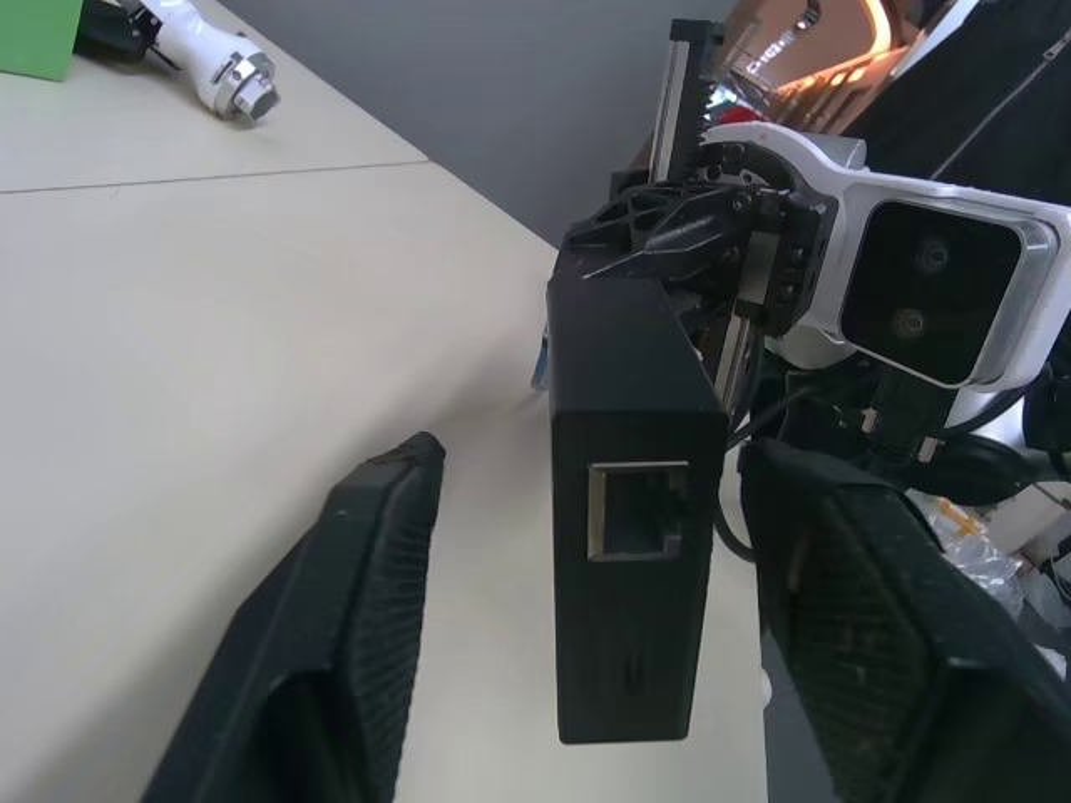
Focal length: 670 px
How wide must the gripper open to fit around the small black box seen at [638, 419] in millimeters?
The small black box seen at [638, 419]: about 20 millimetres.

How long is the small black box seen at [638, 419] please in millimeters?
It measures roughly 73 millimetres.

